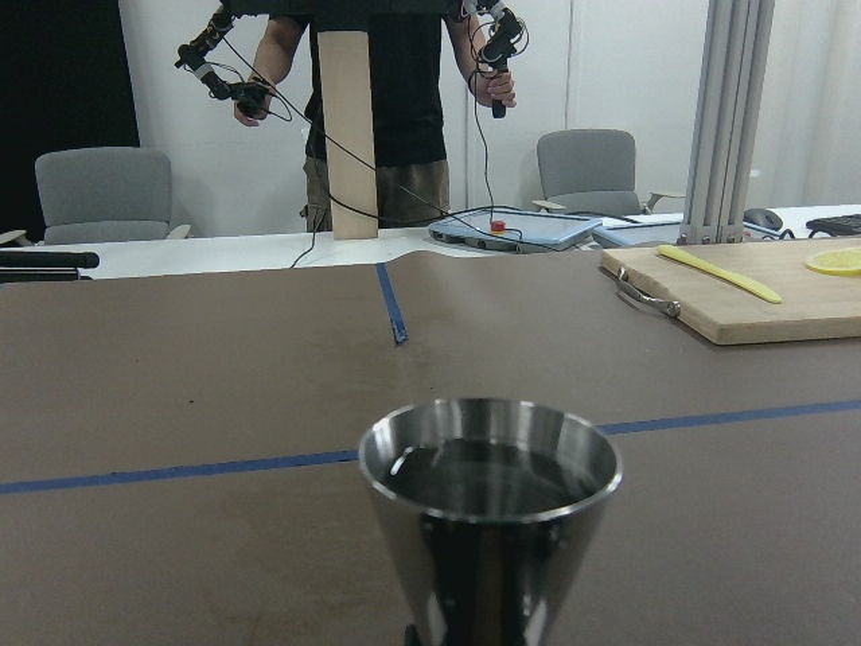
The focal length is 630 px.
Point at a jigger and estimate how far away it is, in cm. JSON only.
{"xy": [491, 490], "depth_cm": 20.9}
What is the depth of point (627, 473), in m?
0.320
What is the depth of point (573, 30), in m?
2.482
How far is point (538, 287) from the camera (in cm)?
61.8
